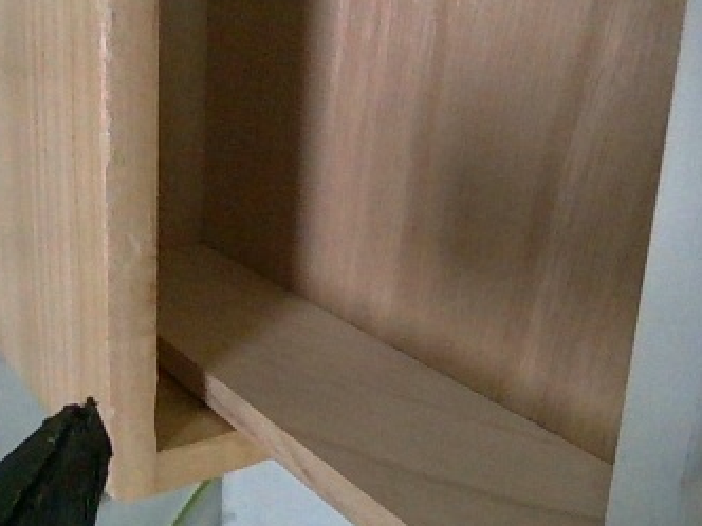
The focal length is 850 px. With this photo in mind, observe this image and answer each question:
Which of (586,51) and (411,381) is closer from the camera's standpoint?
(586,51)

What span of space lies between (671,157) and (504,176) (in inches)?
4.49

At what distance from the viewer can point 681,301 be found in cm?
8.6

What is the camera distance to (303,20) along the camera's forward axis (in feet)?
0.82

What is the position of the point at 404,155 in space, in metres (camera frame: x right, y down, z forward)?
(0.014, -0.029, 0.224)

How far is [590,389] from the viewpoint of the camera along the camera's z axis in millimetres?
187

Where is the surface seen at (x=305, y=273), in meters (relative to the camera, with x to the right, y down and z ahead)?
(-0.014, 0.003, 0.267)

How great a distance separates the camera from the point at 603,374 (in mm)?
184

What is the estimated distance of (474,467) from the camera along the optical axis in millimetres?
182

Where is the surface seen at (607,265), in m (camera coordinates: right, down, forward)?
(0.054, 0.000, 0.178)

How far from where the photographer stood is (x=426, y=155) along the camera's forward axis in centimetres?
21.7

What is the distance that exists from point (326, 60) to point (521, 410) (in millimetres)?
113

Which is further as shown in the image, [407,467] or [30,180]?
[30,180]

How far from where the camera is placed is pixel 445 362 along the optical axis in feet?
0.73

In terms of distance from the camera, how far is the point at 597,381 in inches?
7.30

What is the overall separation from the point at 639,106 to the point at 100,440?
0.12 meters

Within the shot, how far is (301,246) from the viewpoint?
0.27 meters

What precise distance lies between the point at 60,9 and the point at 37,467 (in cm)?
12.5

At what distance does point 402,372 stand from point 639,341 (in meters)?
0.14

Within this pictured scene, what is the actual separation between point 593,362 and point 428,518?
0.05 metres

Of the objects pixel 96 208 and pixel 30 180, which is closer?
pixel 96 208
